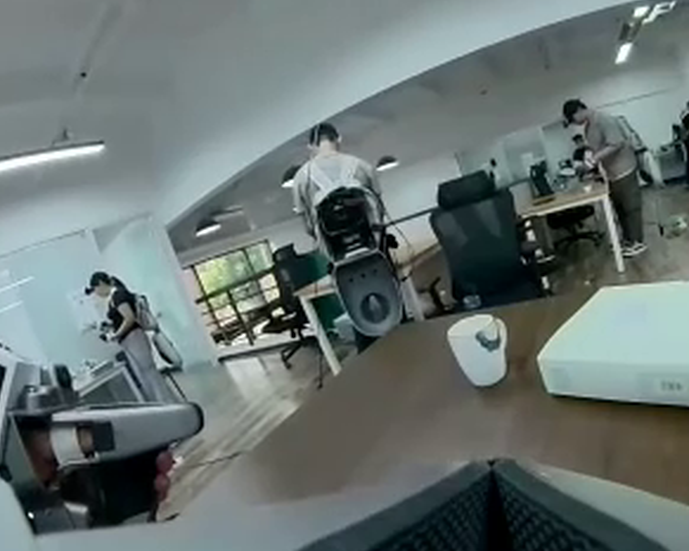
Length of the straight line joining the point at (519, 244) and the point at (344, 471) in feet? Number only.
5.8
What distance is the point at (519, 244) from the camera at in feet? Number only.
6.1
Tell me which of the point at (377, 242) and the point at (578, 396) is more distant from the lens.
point at (377, 242)
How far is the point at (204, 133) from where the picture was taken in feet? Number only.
14.3
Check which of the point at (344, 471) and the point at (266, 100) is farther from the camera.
point at (266, 100)
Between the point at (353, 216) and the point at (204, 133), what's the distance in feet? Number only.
10.7
